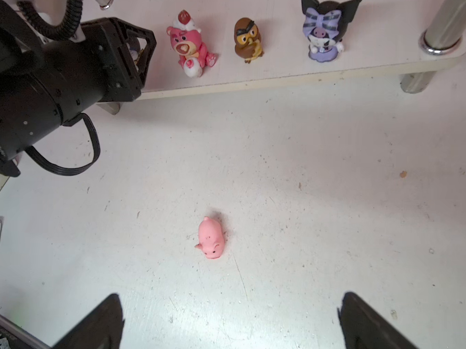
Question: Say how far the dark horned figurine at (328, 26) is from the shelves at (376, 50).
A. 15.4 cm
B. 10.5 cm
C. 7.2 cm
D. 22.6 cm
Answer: C

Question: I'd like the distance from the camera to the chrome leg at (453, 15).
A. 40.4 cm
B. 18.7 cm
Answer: B

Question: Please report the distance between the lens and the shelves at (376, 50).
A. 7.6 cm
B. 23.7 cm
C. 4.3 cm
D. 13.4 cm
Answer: B

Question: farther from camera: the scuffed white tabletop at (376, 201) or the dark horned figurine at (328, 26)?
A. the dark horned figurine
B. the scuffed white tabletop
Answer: B

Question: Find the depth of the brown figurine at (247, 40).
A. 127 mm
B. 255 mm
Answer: B

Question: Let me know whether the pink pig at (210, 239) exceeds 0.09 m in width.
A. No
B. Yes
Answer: A

